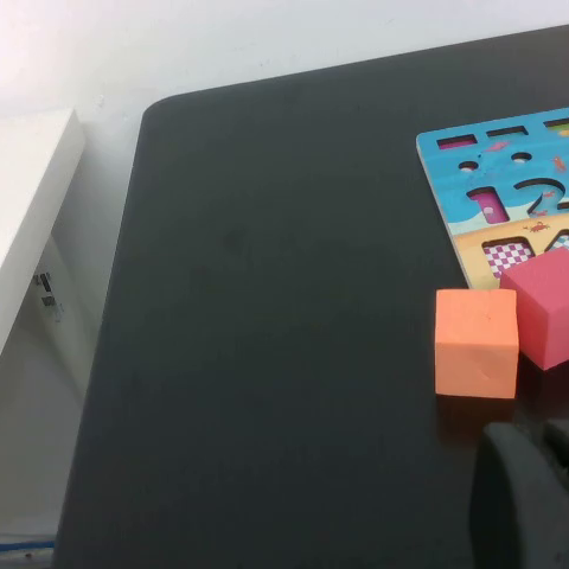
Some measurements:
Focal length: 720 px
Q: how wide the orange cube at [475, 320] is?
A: Close to 0.033 meters.
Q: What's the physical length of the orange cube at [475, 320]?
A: It comes to about 0.047 meters.
